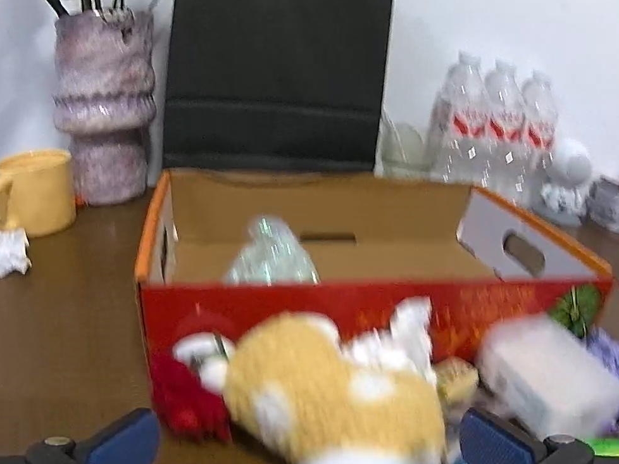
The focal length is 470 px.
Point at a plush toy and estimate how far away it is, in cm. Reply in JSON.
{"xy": [360, 432], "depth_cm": 18.0}
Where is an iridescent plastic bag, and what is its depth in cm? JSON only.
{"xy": [250, 267], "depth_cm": 29.4}
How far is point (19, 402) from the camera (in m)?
0.239
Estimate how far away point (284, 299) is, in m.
0.246
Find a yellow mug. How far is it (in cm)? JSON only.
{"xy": [29, 195], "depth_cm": 42.4}
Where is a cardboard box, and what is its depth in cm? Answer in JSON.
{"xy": [381, 241], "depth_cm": 49.8}
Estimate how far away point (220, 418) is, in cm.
21.0
